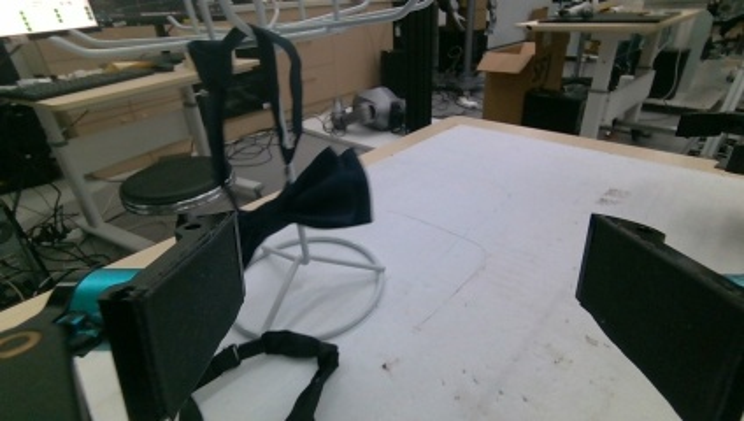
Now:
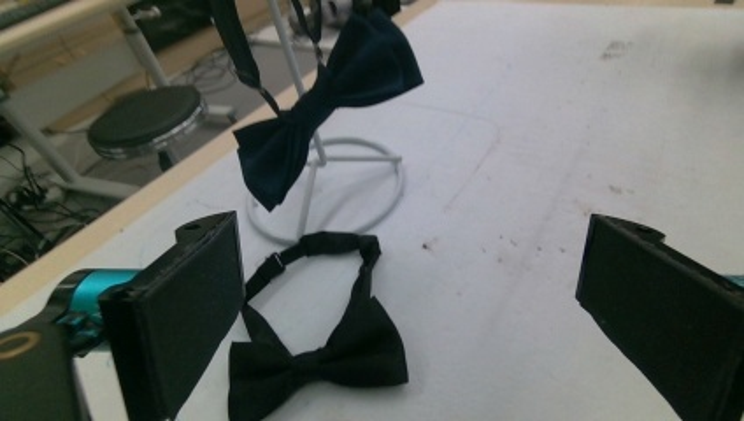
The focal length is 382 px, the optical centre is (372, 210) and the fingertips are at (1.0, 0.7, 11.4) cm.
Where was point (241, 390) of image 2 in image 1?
out of view
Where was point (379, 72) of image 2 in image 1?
[336, 203]
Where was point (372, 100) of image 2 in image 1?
[325, 225]
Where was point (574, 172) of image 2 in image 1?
[552, 314]
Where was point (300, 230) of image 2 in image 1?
[267, 325]
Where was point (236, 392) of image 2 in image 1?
out of view
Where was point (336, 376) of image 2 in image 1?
out of view
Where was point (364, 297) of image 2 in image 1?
[305, 411]
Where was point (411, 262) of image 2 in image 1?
[366, 381]
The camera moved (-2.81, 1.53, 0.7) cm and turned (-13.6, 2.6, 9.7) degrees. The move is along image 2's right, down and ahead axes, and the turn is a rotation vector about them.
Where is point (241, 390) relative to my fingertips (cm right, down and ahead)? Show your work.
Match in image 1: out of view, so can't triangulate
Depth ≈ 20.4 cm
Right of the camera = (x − centre x) × depth / focal length = (241 − 372) × 20.4 / 382 = -7.0 cm
Down from the camera = (y − centre y) × depth / focal length = (390 − 210) × 20.4 / 382 = 9.6 cm
From the fingertips = (right, down, depth) − fingertips = (-7.0, 9.6, 20.4) − (1.0, 0.7, 11.4) = (-8.0, 8.9, 9.0) cm
Is that point where the fingertips would close? no
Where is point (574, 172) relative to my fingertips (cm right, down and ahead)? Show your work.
Match in image 1: (552, 314)
Lens distortion: small
Corrected for the turn = (552, 314) rotated by (13.6, -2.6, -9.7) degrees = (534, 192)
Shift in x = 534 − 574 = -40 px
Pixels from centre = 534 − 372 = 162 px
Depth = (focal length × move right − pixels from centre × move ahead) / shift = (382 × (-2.81) − 162 × 0.7) / (-40) = (-1073.42 − 113.4) / (-40) = -1186.82 / (-40) = 29.7 cm
Right of the camera = (x − centre x) × depth / focal length = (574 − 372) × 29.7 / 382 = 15.7 cm
Down from the camera = (y − centre y) × depth / focal length = (172 − 210) × 29.7 / 382 = -3.0 cm
From the fingertips = (right, down, depth) − fingertips = (15.7, -3.0, 29.7) − (1.0, 0.7, 11.4) = (14.7, -3.7, 18.3) cm
Is that point where the fingertips would close? no
